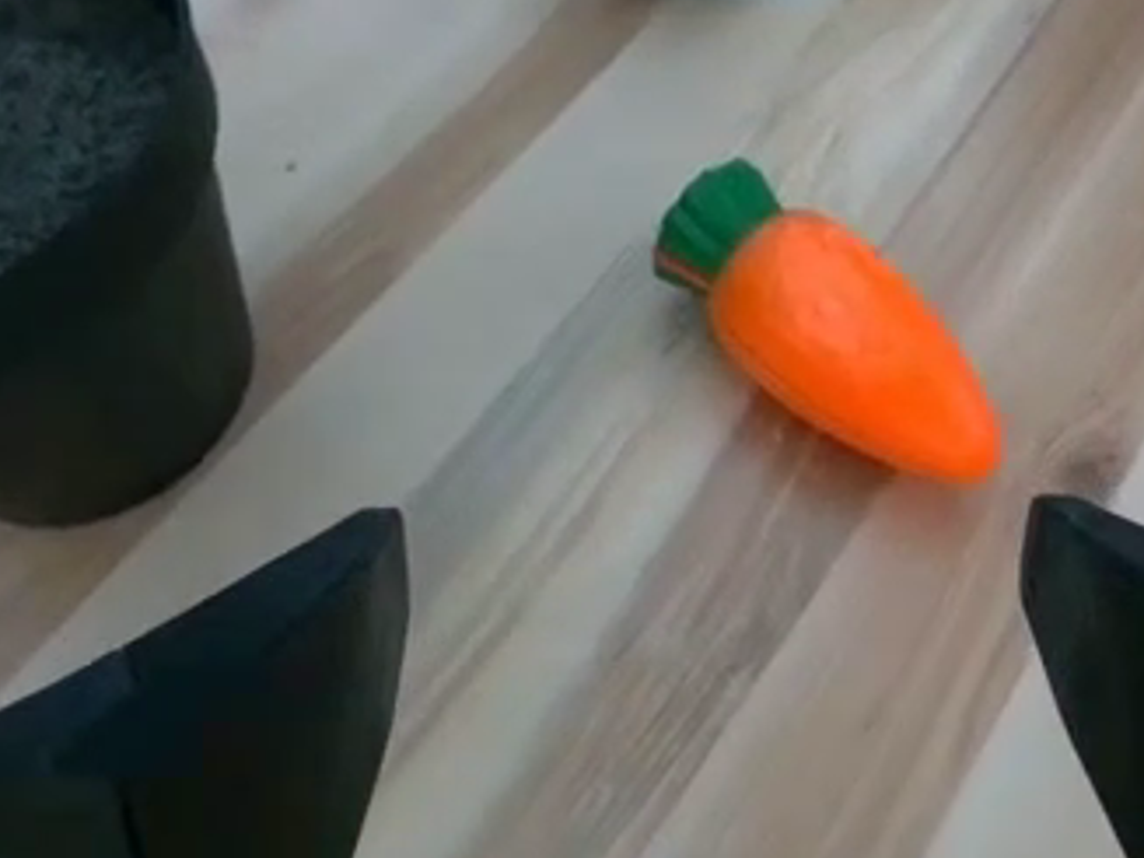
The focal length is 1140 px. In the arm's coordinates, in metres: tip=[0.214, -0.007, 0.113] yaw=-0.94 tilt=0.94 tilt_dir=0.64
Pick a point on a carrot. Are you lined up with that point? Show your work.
Carrot: at (830, 330)
Going straight down, the gripper lands at: (666, 834)
Offset right in the picture ≈ 0.036 m
Offset up in the picture ≈ 0.094 m
Picture right, in the arm's axes = (cos(yaw), sin(yaw)) = (cos(-0.94), sin(-0.94)) = (0.590, -0.808)
Picture up, in the arm's axes = (-sin(yaw), cos(yaw)) = (0.808, 0.590)
Move = offset right × picture right + offset up × picture up = 0.036 × (0.590, -0.808) + 0.094 × (0.808, 0.590) = (0.097, 0.026) m
Target = tip + move = (0.214, -0.007) + (0.097, 0.026) = (0.311, 0.019) m
Distance to move = √(0.097² + 0.026²) = 0.100 m
Lined up (within 0.02 m)? 0.100 ≥ 0.02, so no
